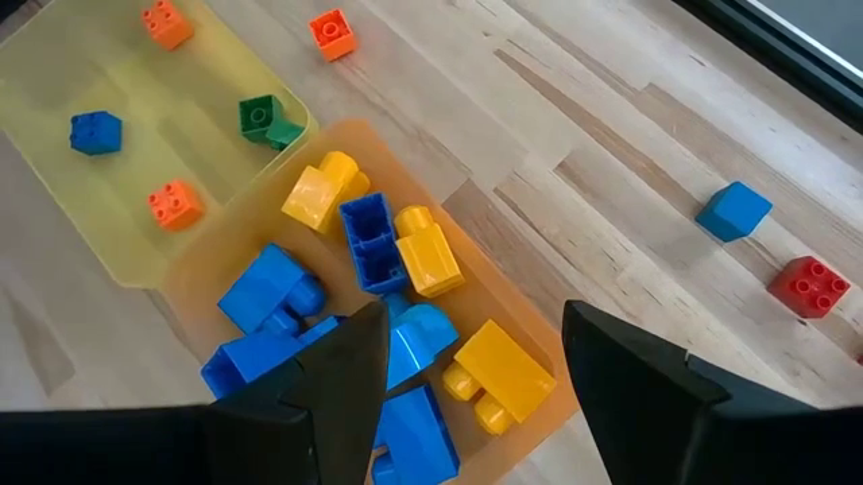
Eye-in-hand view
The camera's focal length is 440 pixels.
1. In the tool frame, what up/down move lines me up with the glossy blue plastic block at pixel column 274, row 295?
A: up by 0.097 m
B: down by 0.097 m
B: down by 0.097 m
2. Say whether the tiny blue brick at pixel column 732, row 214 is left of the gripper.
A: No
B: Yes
A: No
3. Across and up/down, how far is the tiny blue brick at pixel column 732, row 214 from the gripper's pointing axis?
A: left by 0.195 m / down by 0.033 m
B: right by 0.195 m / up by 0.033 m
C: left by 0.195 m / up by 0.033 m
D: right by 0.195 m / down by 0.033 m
D: right by 0.195 m / down by 0.033 m
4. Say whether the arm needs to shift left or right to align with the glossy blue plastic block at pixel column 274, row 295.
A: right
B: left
B: left
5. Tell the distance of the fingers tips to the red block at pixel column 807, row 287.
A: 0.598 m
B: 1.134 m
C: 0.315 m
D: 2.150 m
C: 0.315 m
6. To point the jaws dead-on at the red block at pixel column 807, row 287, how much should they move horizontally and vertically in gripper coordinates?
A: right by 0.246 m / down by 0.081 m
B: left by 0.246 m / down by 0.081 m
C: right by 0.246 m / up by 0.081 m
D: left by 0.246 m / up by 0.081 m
A: right by 0.246 m / down by 0.081 m
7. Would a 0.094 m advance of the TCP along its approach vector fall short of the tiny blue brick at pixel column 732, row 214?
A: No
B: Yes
B: Yes
